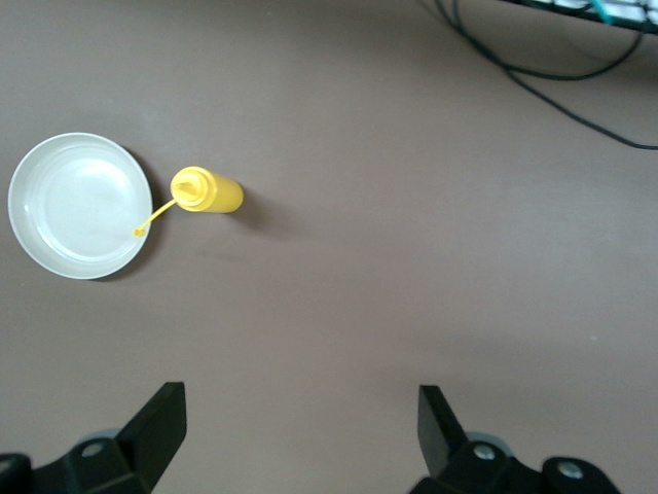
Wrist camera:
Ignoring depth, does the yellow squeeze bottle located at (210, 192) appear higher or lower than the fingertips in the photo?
higher
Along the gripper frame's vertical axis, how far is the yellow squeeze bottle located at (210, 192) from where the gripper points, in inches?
up by 3.5 inches
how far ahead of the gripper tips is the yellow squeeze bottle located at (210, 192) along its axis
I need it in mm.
276 millimeters
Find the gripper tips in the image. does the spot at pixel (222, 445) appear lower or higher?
lower
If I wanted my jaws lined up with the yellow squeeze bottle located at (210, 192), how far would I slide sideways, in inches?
left by 4.6 inches
